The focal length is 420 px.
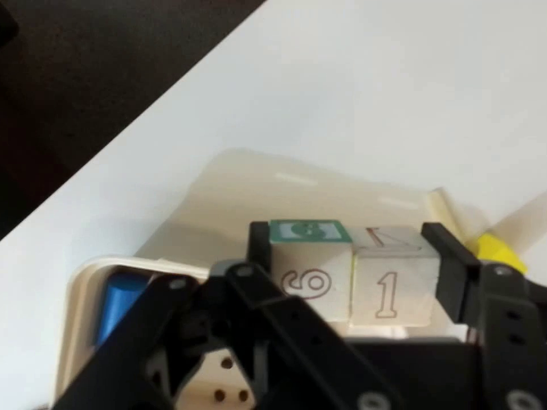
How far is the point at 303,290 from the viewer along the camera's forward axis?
14.7cm

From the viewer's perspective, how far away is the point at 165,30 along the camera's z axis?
100.9 centimetres

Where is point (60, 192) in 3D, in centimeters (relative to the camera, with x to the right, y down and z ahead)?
(-15.4, -0.9, 30.0)

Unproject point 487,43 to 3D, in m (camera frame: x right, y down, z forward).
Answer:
(0.150, -0.114, 0.297)

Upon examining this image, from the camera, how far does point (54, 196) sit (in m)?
0.300

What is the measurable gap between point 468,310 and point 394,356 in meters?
0.047

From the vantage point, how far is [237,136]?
30.1 cm

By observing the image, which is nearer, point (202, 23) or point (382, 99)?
point (382, 99)

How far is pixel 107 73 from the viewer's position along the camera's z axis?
1.029 meters

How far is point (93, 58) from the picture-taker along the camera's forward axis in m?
1.017

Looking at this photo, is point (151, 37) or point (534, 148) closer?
point (534, 148)

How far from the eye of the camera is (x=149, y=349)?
3.54 inches

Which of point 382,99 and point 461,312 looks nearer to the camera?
point 461,312

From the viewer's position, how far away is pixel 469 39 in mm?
296

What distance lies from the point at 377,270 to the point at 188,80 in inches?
7.92

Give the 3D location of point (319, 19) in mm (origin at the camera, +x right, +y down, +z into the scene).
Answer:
(31, -126, 283)

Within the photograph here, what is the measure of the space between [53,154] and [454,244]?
1.116 metres

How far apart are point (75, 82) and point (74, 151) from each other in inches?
6.81

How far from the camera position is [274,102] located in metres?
0.296

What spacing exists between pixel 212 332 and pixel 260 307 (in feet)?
0.082

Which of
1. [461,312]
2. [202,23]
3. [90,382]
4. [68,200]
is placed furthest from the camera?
[202,23]

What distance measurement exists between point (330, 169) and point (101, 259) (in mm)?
172

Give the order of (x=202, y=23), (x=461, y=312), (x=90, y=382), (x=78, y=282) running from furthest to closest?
(x=202, y=23), (x=78, y=282), (x=461, y=312), (x=90, y=382)
